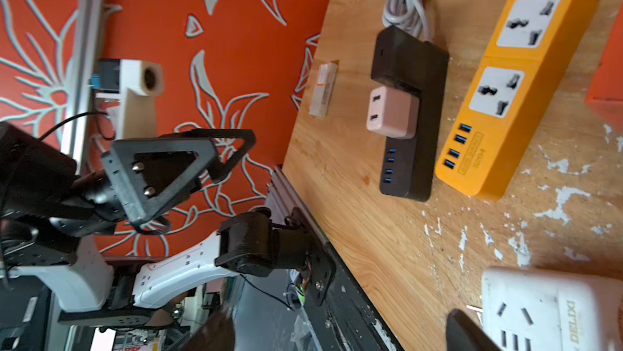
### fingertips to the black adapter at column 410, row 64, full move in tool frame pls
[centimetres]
Right by 7 centimetres; up by 5 centimetres; forward by 23 centimetres.

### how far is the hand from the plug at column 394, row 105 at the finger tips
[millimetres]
214 millimetres.

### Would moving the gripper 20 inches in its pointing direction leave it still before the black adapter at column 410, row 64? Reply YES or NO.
NO.

